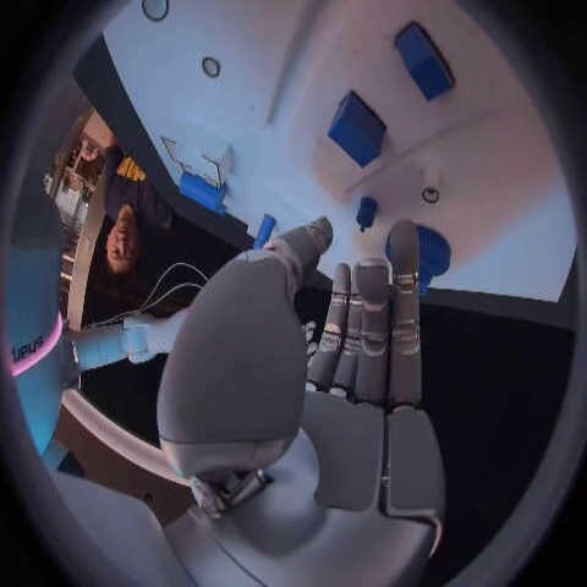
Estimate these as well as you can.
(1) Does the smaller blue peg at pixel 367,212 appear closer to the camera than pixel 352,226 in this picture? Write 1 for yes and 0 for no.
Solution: 1
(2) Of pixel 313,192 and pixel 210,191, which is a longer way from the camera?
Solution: pixel 210,191
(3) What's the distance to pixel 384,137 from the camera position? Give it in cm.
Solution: 5.7
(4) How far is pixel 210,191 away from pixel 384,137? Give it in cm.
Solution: 19.2
